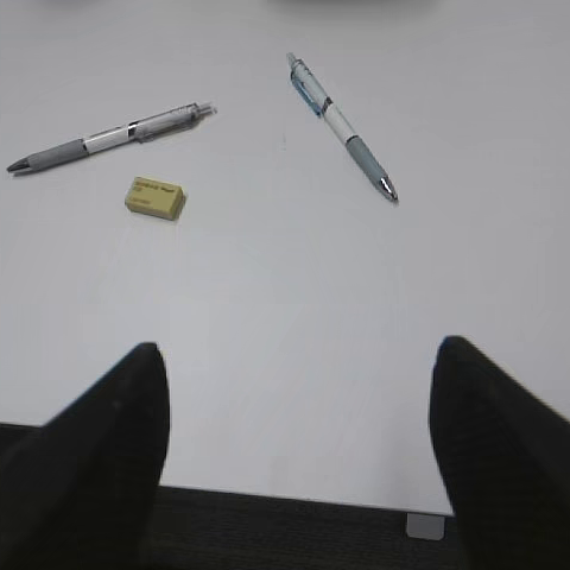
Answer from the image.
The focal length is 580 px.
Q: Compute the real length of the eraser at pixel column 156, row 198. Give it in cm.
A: about 3.7cm
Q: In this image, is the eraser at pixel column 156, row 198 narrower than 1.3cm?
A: no
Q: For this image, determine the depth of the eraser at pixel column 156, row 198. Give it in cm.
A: about 38.2cm
